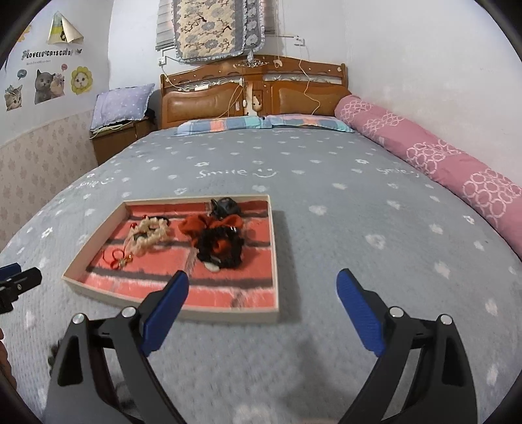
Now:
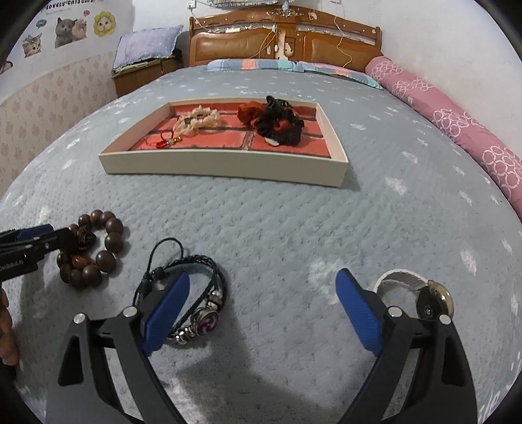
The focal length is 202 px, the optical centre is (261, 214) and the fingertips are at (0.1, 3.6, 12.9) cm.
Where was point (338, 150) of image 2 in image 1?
[276, 281]
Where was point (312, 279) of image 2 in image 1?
[237, 422]
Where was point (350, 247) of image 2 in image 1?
[276, 393]
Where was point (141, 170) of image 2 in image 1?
[99, 298]
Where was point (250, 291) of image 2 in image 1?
out of view
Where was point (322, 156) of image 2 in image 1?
[262, 285]
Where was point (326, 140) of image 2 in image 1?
[272, 252]
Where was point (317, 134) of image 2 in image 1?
[265, 241]
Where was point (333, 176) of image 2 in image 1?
[266, 317]
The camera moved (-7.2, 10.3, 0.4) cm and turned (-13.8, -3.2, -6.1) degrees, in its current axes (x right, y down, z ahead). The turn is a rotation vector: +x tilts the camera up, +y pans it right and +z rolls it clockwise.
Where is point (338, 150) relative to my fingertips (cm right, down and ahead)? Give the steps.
In image 1: (276, 281)
Lens distortion: too large to triangulate
Depth by eye ≈ 22.8 cm
Right of the camera ≈ 9.5 cm
Down from the camera ≈ -7.8 cm
From the fingertips = (right, down, depth) - fingertips = (9.5, -7.8, 22.8) - (0.1, 3.6, 12.9) = (9.4, -11.4, 9.9) cm
Between the fingers? no
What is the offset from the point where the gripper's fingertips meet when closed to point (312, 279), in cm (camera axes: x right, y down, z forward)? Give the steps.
In image 1: (237, 422)
Lens distortion: too large to triangulate
Depth by eye ≈ 14.3 cm
Right of the camera ≈ 3.8 cm
Down from the camera ≈ 4.9 cm
From the fingertips = (right, down, depth) - fingertips = (3.8, 4.9, 14.3) - (0.1, 3.6, 12.9) = (3.7, 1.3, 1.4) cm
Between the fingers? maybe
